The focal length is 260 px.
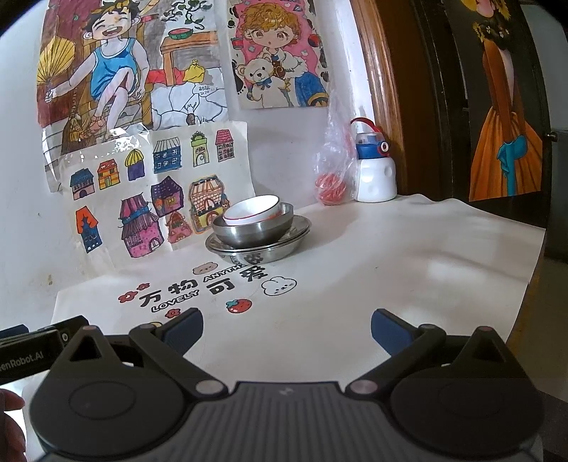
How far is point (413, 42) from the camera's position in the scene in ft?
1.657

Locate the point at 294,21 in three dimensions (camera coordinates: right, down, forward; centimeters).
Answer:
(1.9, -54.3, 46.0)

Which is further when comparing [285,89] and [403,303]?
[285,89]

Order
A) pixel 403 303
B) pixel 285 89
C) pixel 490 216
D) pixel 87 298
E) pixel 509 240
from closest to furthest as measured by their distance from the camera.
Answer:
1. pixel 403 303
2. pixel 509 240
3. pixel 87 298
4. pixel 490 216
5. pixel 285 89

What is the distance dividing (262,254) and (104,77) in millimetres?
423

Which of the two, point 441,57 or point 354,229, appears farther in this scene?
point 441,57

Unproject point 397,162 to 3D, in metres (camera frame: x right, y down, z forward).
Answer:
(0.273, -0.209, 0.588)

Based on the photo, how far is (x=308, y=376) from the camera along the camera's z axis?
0.574ft

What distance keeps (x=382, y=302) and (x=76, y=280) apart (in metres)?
0.497

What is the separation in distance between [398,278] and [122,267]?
0.450 metres

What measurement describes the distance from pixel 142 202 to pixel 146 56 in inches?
11.03

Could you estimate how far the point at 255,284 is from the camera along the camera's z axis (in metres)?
0.313

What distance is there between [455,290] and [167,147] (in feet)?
1.593

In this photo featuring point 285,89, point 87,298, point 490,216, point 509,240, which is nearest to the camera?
point 509,240

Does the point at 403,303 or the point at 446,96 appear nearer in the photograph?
the point at 403,303

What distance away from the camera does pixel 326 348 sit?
0.200 metres

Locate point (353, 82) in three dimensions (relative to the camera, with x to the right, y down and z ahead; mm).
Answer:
(178, -443, 594)

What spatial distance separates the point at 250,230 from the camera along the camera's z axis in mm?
347

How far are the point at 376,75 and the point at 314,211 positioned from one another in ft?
1.268

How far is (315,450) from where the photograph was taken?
0.037m

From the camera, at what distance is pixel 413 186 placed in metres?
0.614

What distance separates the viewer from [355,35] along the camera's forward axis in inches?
20.12

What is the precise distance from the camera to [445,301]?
0.710ft
